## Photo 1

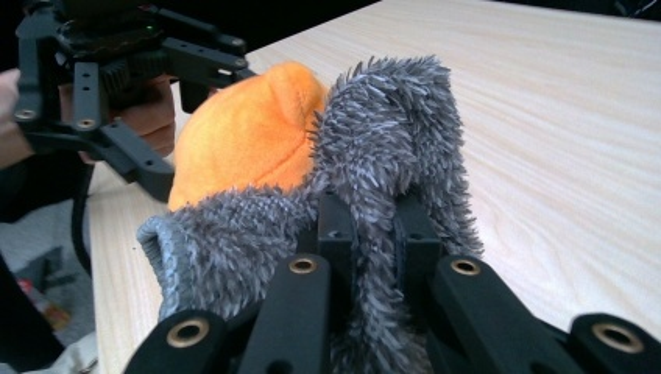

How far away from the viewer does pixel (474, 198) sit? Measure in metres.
0.236
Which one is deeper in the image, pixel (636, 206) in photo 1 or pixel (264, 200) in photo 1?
pixel (636, 206) in photo 1
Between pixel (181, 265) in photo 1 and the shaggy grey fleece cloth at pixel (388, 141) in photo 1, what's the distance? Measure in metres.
0.061
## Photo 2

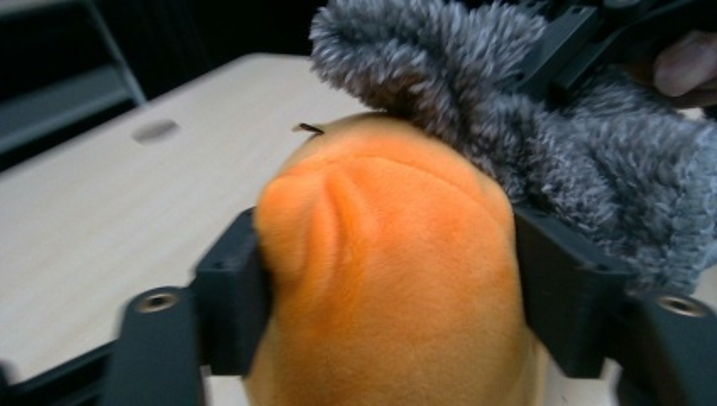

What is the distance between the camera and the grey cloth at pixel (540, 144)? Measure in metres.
0.097
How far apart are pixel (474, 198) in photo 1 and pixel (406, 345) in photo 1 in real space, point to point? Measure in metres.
0.182
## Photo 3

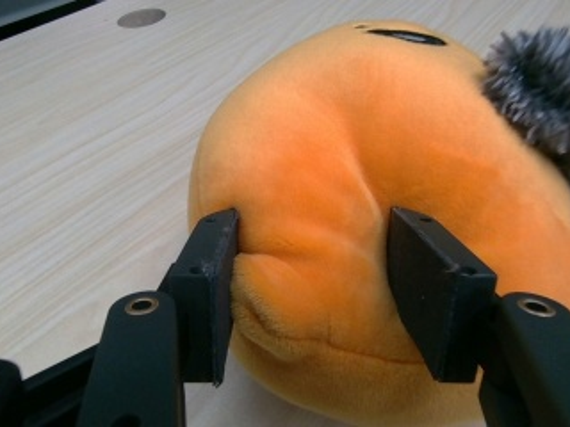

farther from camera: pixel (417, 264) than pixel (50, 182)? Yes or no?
no
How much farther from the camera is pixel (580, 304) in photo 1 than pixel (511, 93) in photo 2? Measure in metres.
0.076
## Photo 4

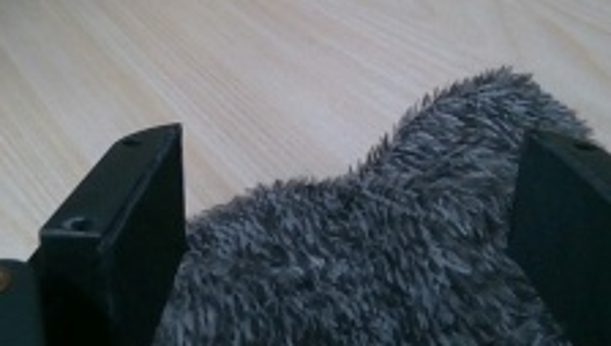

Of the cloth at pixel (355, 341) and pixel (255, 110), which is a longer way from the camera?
pixel (255, 110)
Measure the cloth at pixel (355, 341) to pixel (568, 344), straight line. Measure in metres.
0.040
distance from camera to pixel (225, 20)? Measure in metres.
0.225
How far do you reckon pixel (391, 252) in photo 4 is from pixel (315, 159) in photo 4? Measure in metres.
0.058
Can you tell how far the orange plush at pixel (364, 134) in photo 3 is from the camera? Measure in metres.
0.106
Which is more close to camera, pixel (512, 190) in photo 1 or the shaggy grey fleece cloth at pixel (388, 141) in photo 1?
shaggy grey fleece cloth at pixel (388, 141) in photo 1
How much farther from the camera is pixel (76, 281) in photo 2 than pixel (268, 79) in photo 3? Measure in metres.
0.140
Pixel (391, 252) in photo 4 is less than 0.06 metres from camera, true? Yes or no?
no
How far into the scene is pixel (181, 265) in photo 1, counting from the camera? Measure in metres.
0.082
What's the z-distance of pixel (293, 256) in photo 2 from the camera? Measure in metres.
0.077
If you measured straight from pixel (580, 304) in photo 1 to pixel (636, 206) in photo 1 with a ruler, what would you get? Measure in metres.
0.086
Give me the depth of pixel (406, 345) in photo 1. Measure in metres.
0.077
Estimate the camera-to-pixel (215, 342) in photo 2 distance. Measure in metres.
0.069
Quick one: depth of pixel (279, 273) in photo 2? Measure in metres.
0.079
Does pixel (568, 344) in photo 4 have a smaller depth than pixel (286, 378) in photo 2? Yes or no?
no
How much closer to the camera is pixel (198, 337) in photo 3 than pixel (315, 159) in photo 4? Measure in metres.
0.110
